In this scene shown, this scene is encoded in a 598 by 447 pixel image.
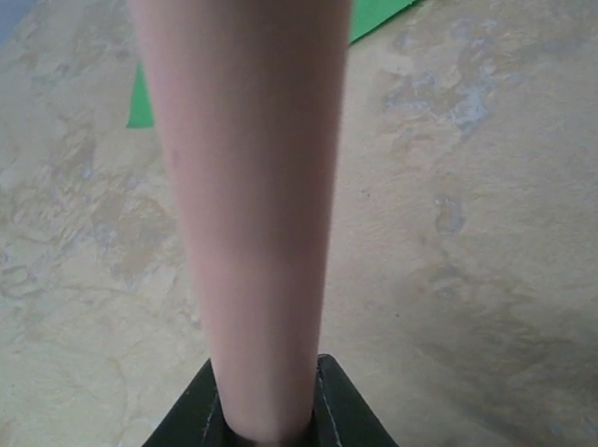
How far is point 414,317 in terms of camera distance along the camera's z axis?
14.9 centimetres

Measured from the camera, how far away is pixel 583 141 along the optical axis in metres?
0.149

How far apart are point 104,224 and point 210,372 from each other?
0.626 ft

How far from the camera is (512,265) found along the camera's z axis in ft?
0.467

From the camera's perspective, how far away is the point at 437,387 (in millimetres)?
136

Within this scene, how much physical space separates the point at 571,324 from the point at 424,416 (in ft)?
0.153

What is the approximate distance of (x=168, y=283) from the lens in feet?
0.672

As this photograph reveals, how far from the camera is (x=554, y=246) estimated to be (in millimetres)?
139

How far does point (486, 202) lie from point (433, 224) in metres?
0.018

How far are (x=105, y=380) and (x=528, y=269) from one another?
0.554 feet

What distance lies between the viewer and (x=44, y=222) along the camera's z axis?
0.913ft

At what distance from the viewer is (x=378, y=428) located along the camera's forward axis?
0.065m

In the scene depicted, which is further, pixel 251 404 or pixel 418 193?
pixel 418 193

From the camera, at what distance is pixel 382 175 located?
178mm

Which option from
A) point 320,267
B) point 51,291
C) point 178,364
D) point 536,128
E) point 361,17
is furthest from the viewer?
point 51,291

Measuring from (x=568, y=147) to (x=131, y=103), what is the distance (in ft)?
0.802

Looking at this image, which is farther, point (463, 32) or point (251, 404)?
point (463, 32)

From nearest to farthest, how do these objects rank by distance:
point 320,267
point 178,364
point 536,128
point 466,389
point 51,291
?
1. point 320,267
2. point 466,389
3. point 536,128
4. point 178,364
5. point 51,291

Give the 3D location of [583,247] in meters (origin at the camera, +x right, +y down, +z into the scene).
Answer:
(0.080, 0.007, 0.136)

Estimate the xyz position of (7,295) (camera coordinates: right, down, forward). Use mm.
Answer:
(-171, 42, 262)

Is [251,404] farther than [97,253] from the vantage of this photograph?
No

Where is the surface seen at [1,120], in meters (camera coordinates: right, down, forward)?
(-0.259, -0.090, 0.388)

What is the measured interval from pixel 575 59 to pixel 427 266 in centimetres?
8.8
